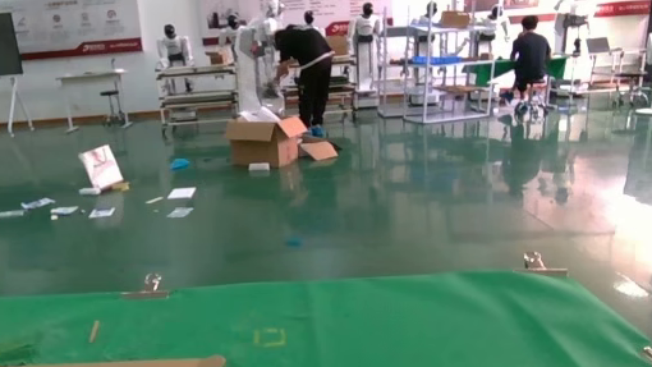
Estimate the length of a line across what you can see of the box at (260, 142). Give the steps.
Physical size: about 63.1 cm
Edge pixels: (230, 143), (297, 141)
Size in pixels = sqrt((297 - 230)^2 + (143 - 141)^2) = 67 px
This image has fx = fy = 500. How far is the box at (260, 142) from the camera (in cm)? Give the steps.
Distance from the camera = focal length * physical size / size in pixels = 500 * 63.1 / 67 = 470.9 cm
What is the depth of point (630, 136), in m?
4.770
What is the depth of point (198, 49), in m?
6.433
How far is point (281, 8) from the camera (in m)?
6.068
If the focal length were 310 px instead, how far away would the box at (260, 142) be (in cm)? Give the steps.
Distance from the camera = focal length * physical size / size in pixels = 310 * 63.1 / 67 = 292.0 cm
